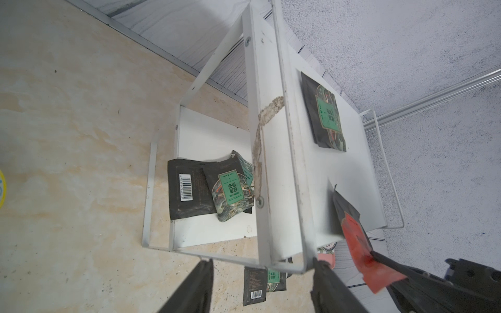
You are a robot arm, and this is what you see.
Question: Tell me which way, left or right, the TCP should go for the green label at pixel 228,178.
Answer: Left for the green label at pixel 228,178.

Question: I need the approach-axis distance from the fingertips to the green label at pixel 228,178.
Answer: Roughly 7.3 inches.

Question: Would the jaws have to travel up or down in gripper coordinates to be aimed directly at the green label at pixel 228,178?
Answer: Go down.

